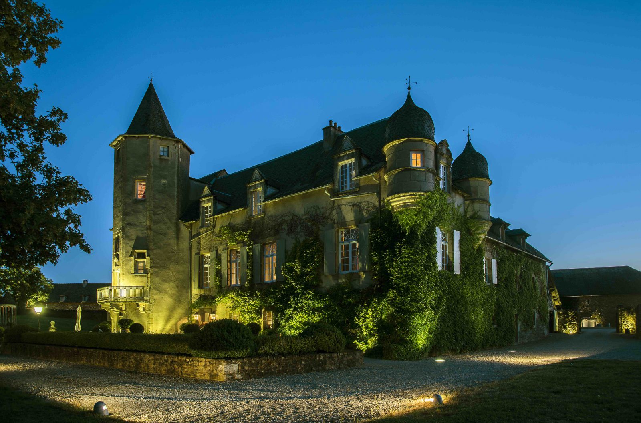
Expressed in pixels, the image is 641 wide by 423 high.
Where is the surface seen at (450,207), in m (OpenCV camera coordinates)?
(5.42, -0.15, 21.08)

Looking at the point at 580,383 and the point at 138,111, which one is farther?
the point at 138,111

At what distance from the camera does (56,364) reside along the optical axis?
16688 millimetres

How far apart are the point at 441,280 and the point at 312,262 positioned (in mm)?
5527

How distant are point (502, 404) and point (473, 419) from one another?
124cm

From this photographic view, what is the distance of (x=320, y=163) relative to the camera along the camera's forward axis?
25.3 metres

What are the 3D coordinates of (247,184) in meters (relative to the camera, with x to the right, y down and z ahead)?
(-3.77, -1.41, 26.19)

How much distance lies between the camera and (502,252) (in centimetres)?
2664

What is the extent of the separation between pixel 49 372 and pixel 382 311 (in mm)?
10981

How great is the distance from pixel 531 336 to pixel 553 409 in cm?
2381

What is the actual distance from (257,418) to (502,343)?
19.7 m

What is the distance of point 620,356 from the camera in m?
17.2

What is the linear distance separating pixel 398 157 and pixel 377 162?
1795 mm

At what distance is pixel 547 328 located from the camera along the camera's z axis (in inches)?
1315

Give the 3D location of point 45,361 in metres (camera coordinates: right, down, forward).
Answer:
(-9.70, 5.30, 17.86)

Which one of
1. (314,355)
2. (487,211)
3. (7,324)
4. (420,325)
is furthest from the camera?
(7,324)

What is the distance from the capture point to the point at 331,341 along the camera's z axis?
14.3 metres

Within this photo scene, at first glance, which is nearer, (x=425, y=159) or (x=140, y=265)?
(x=425, y=159)

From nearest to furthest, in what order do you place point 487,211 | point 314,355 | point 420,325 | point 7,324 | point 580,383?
point 580,383 → point 314,355 → point 420,325 → point 487,211 → point 7,324

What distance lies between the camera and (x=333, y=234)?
21.4 m

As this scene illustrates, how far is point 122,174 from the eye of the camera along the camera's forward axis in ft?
95.6

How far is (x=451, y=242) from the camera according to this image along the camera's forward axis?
69.1ft

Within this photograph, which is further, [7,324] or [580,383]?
[7,324]
